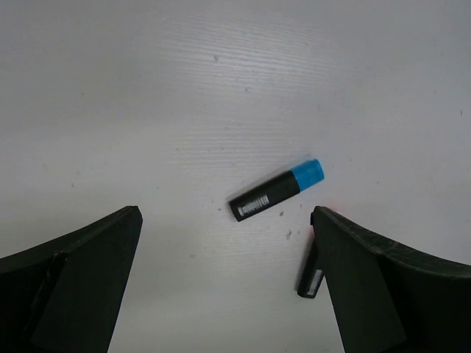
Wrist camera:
Question: how wide the blue-capped highlighter at (295,180) is?
A) 79 mm B) 25 mm C) 36 mm D) 53 mm
Answer: B

Question: How far does the blue-capped highlighter at (295,180) lie from the point of view of this shot?
A) 138 mm B) 297 mm C) 639 mm D) 1373 mm
Answer: B

Question: What's your best estimate of how long the blue-capped highlighter at (295,180) is?
A) 206 mm B) 105 mm
Answer: B

